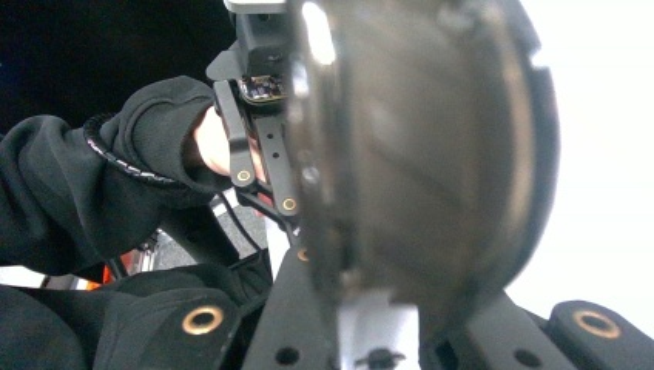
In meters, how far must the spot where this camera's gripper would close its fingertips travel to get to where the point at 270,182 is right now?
0.04

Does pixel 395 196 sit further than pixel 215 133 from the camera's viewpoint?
No

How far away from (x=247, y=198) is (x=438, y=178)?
10.7 centimetres

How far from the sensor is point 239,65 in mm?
149

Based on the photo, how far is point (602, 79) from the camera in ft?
0.93

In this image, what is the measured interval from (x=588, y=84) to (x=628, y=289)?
18.1cm

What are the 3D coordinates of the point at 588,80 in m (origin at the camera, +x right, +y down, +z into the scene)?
(0.226, -0.089, 0.287)

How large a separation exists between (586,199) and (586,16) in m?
0.22

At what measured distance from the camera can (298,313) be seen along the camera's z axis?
6.5 cm

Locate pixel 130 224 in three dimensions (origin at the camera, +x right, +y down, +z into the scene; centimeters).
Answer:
(-17.4, 3.5, 29.6)

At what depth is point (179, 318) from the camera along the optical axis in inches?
2.40

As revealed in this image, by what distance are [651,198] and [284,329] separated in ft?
0.87

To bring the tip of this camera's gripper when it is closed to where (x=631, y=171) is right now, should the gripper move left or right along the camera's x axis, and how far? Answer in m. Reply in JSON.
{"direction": "right", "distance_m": 0.200}

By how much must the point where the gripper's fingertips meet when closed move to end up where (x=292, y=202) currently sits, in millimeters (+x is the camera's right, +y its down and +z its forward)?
(-22, 1, 24)

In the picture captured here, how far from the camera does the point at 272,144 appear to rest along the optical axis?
0.462 ft

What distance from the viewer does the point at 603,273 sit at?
19.9 cm

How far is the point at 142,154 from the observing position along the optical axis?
9.21 inches

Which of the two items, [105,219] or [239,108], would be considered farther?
[105,219]

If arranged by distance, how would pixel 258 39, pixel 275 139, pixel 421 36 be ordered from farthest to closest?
pixel 275 139 > pixel 258 39 > pixel 421 36

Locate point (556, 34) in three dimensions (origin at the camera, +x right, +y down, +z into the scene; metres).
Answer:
(0.231, -0.151, 0.334)

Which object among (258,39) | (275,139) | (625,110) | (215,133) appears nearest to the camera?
(258,39)

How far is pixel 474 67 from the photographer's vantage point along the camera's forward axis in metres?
0.05

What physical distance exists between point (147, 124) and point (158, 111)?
0.037 ft

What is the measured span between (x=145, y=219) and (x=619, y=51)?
44.3 centimetres

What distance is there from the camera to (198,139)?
0.720 ft

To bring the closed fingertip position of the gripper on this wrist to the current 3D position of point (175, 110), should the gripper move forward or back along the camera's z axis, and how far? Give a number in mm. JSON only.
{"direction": "forward", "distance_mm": 111}
